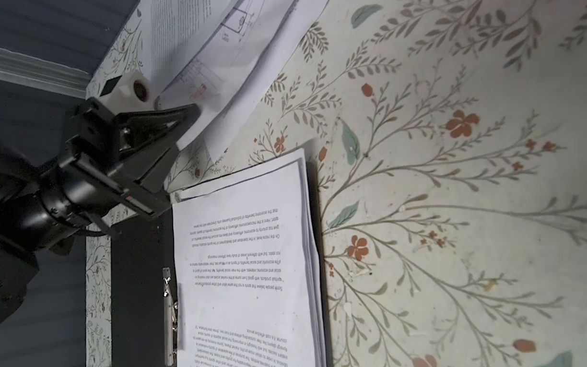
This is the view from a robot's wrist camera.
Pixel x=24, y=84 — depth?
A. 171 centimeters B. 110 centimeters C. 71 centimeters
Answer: C
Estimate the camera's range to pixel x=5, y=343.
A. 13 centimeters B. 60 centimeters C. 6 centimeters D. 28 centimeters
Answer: B
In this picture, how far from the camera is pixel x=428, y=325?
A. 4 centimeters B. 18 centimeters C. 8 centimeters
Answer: B
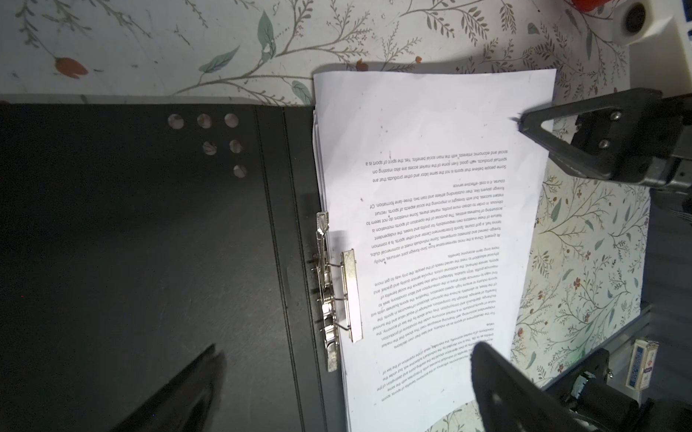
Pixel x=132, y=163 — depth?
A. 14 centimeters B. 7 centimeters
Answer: A
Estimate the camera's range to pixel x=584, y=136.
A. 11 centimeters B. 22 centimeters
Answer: B
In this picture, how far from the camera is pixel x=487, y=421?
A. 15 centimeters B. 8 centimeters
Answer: B
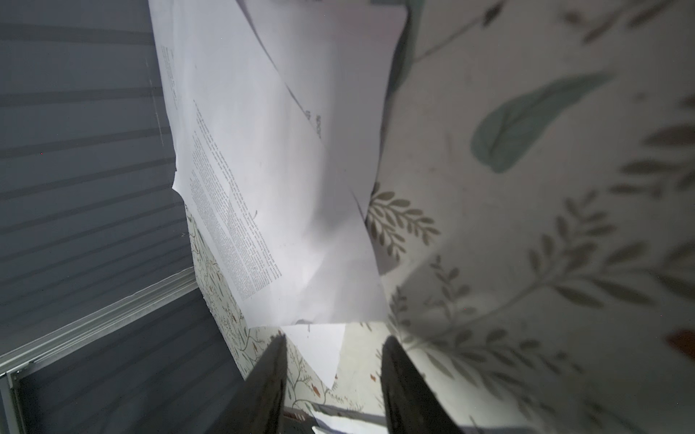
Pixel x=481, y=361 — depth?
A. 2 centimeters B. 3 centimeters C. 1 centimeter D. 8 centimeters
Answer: D
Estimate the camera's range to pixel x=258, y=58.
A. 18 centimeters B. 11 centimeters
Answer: B
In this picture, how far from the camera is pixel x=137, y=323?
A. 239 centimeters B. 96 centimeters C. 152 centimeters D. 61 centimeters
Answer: D
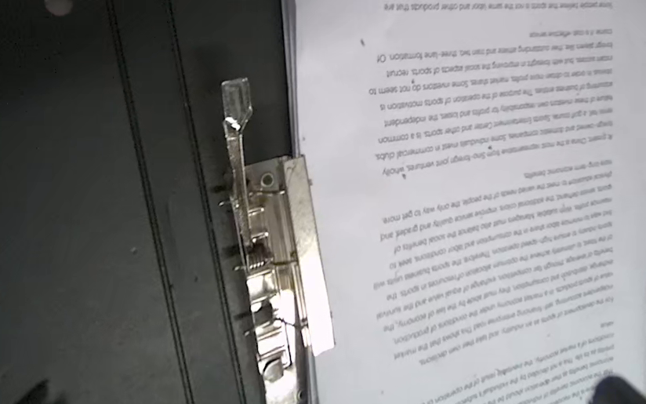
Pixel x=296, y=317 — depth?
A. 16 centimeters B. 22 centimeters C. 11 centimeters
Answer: B
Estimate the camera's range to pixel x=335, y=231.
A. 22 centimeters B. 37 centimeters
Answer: A
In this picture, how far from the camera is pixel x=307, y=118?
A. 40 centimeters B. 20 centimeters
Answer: B
